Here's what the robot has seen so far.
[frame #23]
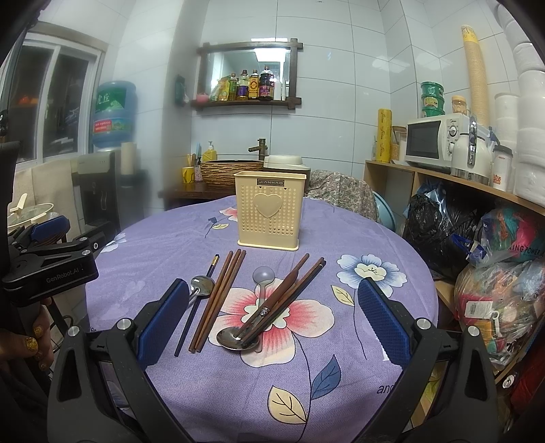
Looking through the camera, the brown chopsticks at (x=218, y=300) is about 275 mm away.
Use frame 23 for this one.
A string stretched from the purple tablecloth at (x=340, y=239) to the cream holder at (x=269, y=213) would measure 199 mm.
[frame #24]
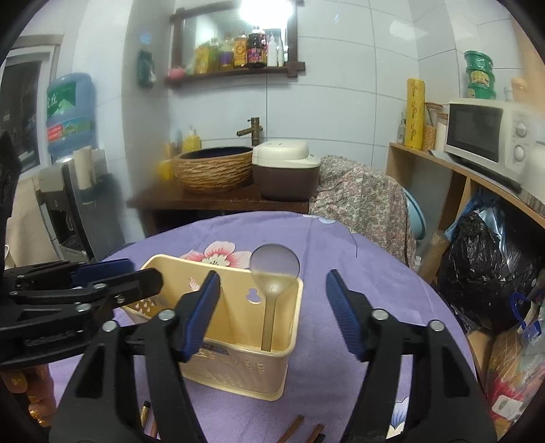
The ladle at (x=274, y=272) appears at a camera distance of 145 mm.
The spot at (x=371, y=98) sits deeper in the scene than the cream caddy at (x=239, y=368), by 770 mm.
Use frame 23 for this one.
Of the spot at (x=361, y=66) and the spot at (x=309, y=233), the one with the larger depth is the spot at (x=361, y=66).
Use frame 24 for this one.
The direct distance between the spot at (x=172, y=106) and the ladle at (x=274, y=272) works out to 1243 mm.
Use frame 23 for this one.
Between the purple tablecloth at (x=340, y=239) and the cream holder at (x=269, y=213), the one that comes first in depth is the cream holder.
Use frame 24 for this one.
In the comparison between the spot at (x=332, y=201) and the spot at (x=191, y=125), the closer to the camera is the spot at (x=332, y=201).
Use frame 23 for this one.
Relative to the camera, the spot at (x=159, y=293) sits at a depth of 275 mm.
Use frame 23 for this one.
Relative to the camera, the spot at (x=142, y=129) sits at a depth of 976 mm.
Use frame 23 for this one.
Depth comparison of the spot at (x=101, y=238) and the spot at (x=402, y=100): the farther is the spot at (x=402, y=100).
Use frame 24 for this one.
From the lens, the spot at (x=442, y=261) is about 517 mm away.
